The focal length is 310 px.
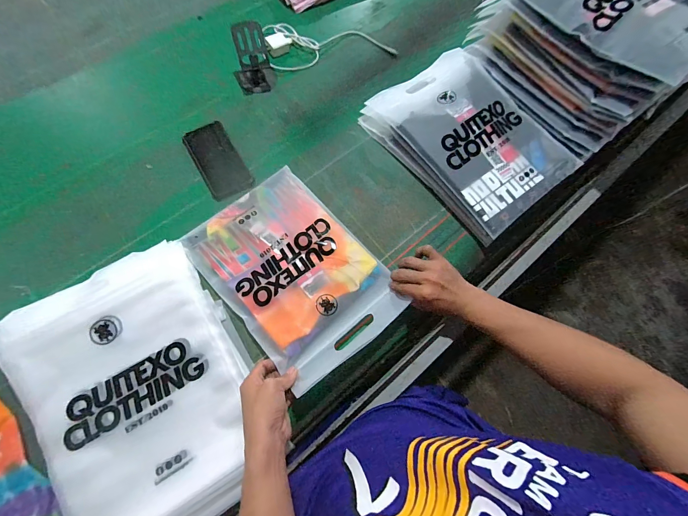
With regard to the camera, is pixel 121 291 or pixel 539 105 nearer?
pixel 121 291

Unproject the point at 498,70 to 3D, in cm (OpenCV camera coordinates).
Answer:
(31.4, -38.2, 63.7)

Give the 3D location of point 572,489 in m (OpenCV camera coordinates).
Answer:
(0.150, 0.152, 0.208)

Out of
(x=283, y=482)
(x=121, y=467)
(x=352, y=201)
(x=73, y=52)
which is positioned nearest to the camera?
(x=283, y=482)

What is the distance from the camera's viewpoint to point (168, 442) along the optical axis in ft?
1.484

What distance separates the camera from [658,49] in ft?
1.545

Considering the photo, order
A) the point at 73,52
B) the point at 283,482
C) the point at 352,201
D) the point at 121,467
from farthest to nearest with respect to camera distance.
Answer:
1. the point at 73,52
2. the point at 352,201
3. the point at 121,467
4. the point at 283,482

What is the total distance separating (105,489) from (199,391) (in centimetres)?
16.0

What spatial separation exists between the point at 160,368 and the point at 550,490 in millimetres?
489

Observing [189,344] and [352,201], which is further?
[352,201]

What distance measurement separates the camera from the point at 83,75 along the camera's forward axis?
25.59 inches

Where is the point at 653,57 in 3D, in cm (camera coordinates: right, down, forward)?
(46.2, -30.1, 46.9)

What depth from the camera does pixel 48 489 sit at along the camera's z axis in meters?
0.429

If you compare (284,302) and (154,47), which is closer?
(284,302)

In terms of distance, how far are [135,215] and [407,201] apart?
0.507m

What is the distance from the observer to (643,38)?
48.5cm

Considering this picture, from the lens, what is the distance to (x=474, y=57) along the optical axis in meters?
0.652

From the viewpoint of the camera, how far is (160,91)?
2.158 ft

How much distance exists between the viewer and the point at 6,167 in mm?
561

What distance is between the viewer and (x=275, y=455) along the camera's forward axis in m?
0.387

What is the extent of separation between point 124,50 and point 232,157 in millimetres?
378

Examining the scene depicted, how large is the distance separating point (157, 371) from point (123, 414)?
70 mm

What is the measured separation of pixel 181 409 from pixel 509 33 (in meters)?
0.860
